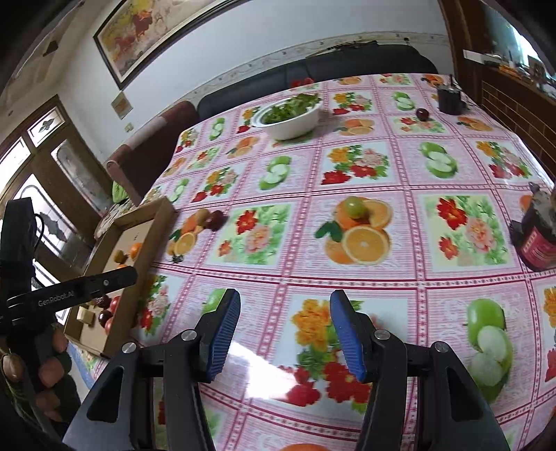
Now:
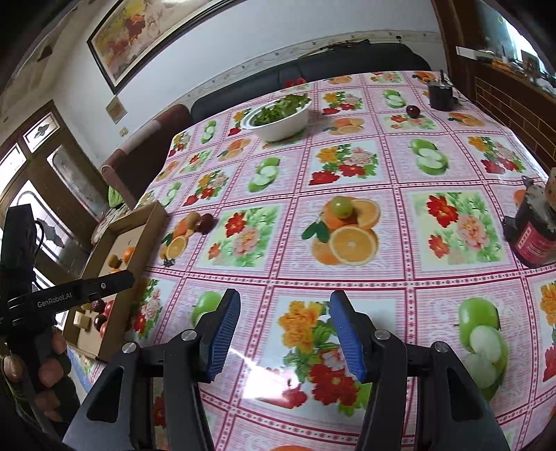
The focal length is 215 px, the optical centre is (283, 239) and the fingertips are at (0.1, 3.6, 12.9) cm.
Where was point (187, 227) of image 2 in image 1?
[196, 223]
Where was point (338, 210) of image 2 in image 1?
[351, 210]
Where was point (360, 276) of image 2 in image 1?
[373, 275]
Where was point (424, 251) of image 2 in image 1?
[435, 253]
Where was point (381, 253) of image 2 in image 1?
[393, 254]
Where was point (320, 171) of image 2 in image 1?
[332, 171]
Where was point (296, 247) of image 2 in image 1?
[309, 245]
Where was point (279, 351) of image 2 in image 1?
[292, 349]
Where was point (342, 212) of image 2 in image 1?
[355, 212]
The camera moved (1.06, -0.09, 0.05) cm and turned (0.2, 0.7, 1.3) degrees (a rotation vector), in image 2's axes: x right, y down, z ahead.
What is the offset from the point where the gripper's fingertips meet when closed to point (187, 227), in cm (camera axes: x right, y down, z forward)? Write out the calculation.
In image 1: (196, 223)
Lens distortion: small
With the camera's turn undone = (196, 223) rotated by (-0.2, -0.7, -1.3) degrees = (193, 226)
Shift in x = 193 − 187 = 6 px, too small to triangulate
Depth by eye ≈ 29.4 cm
Right of the camera ≈ -14.2 cm
Down from the camera ≈ -1.7 cm
From the fingertips = (right, down, depth) − fingertips = (-14.2, -1.7, 29.4) − (0.1, 3.6, 12.9) = (-14.3, -5.3, 16.5) cm
Between the fingers? no
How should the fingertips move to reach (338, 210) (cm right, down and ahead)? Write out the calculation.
In image 1: (351, 210)
Lens distortion: small
With the camera's turn undone = (351, 210) rotated by (-0.2, -0.7, -1.3) degrees = (347, 209)
Shift in x = 347 − 338 = 9 px, too small to triangulate
Depth by eye ≈ 20.7 cm
Right of the camera = (x − centre x) × depth ÷ focal length = (338 − 283) × 20.7 ÷ 215 = 5.3 cm
Down from the camera = (y − centre y) × depth ÷ focal length = (210 − 239) × 20.7 ÷ 215 = -2.8 cm
From the fingertips = (right, down, depth) − fingertips = (5.3, -2.8, 20.7) − (0.1, 3.6, 12.9) = (5.2, -6.4, 7.8) cm
Between the fingers? no
